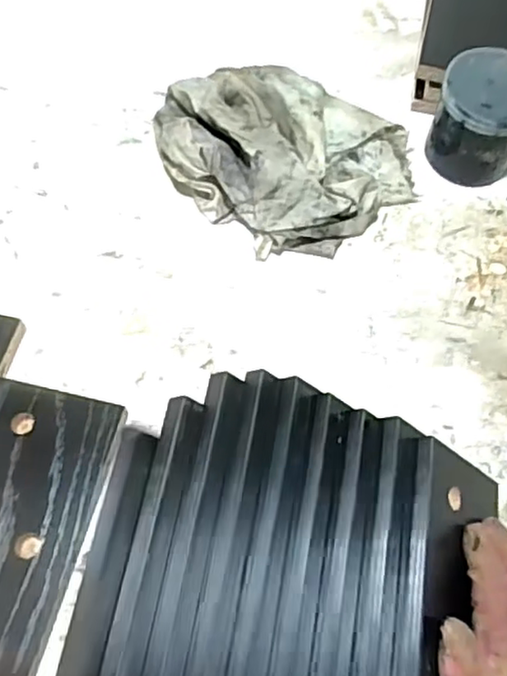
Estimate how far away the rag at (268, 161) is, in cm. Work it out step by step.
Edge pixels: (160, 158), (409, 160)
True size ≈ 20.6 cm
Apparent size = √((409 − 160)² + (160 − 158)²) = 249 px
Focal length ≈ 650 px
Depth = focal length × true size ÷ apparent size = 650 × 20.6 ÷ 249 = 53.8 cm
